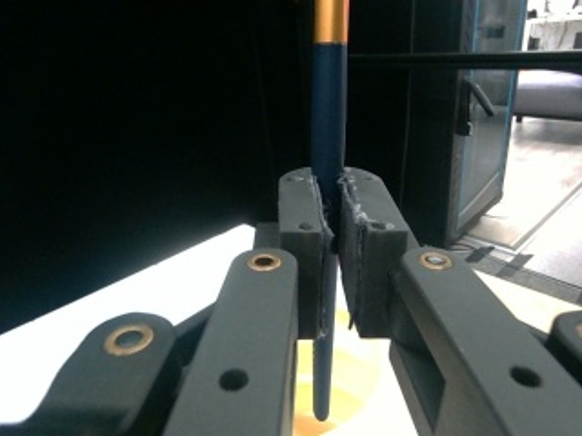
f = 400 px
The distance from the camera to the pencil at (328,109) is 0.3 ft.
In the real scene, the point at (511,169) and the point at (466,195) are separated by 3.6 ft, point to point.
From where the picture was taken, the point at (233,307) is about 0.2 ft away.
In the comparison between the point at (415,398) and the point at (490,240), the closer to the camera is the point at (415,398).
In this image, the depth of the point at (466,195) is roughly 5.2 ft.
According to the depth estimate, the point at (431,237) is 4.9 ft from the camera.
